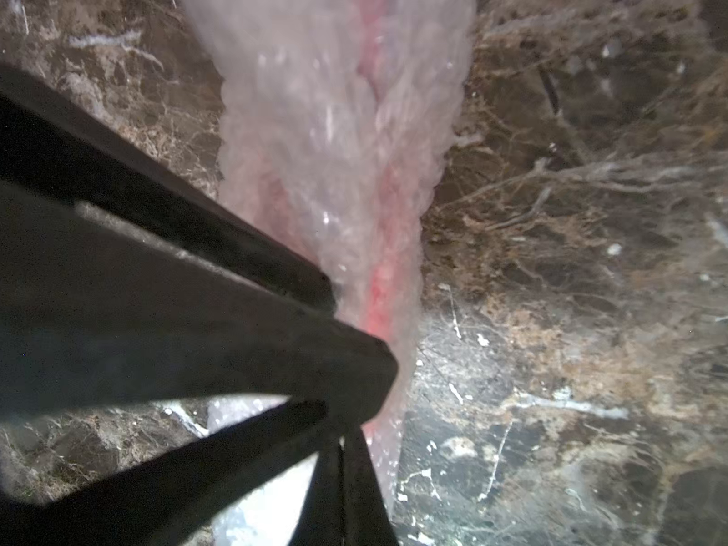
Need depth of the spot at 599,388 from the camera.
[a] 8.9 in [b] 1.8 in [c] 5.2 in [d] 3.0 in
c
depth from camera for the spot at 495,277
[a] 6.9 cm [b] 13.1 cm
b
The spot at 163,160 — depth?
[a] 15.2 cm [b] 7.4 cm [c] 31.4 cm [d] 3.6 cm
a
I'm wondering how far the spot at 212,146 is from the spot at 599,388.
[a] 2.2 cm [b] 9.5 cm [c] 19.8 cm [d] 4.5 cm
c
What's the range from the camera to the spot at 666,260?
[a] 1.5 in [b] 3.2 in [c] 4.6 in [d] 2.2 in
c
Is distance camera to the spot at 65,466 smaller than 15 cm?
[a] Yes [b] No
b
